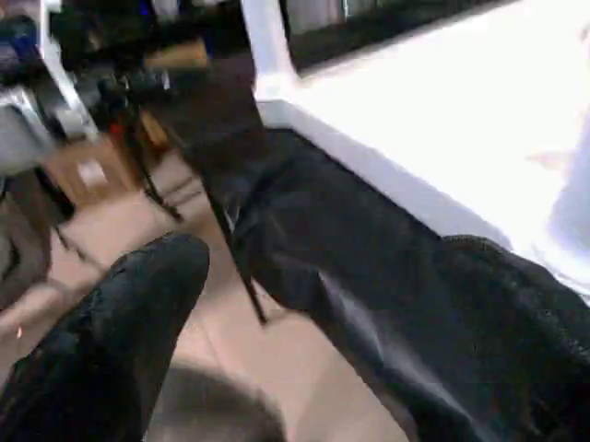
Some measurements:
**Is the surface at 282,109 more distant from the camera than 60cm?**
No.

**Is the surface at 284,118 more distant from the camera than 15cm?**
Yes.

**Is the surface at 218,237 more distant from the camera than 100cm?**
Yes.

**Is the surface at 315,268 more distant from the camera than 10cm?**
Yes.

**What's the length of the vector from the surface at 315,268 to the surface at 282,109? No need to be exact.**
About 23cm.

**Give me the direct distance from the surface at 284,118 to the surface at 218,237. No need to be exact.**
About 104cm.

